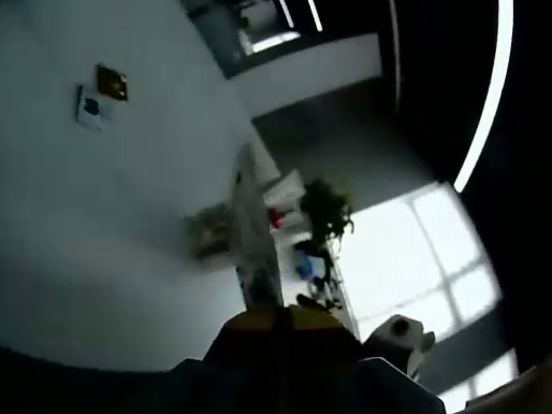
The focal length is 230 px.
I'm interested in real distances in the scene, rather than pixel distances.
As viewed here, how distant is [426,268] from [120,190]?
2591mm

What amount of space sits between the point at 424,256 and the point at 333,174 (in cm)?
151.5

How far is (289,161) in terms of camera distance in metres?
3.142

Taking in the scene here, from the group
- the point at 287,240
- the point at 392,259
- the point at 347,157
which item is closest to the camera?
the point at 287,240

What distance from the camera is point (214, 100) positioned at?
0.704 metres

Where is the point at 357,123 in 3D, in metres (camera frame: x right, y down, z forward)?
(1.188, -1.226, 3.036)

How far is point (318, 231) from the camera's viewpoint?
112.9cm

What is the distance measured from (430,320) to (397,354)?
229.6 centimetres

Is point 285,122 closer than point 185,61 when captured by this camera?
No

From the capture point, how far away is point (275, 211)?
36.2 centimetres

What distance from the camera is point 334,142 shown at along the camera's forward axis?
9.923 ft

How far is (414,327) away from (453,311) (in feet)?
7.784

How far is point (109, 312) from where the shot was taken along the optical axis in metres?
0.151

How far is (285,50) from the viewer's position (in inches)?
93.32

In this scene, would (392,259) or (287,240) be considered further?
(392,259)

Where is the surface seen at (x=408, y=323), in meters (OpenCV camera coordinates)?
(0.174, 0.151, 0.233)

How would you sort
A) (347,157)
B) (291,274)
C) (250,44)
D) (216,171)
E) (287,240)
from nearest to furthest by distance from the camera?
(216,171) < (291,274) < (287,240) < (347,157) < (250,44)

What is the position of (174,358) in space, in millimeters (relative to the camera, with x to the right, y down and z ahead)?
(-116, 173, 199)

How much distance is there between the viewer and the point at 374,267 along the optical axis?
221.7 centimetres

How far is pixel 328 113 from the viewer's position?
127.47 inches

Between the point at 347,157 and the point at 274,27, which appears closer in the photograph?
the point at 347,157

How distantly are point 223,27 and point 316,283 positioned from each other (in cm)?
158.3

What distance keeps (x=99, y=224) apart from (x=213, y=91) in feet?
2.300
